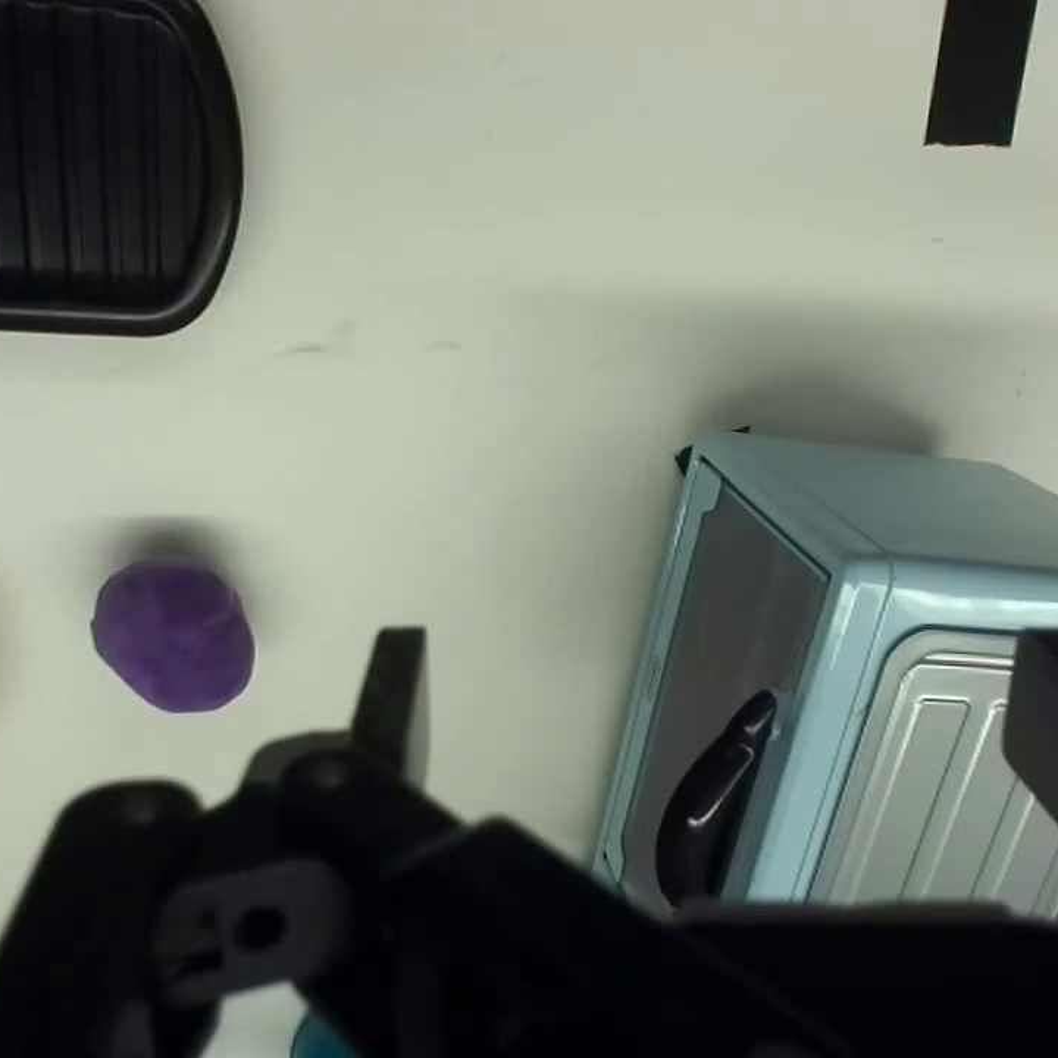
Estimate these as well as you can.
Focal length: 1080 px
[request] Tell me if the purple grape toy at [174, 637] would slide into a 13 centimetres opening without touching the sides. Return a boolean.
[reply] True
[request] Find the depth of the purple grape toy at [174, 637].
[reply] 0.515 metres
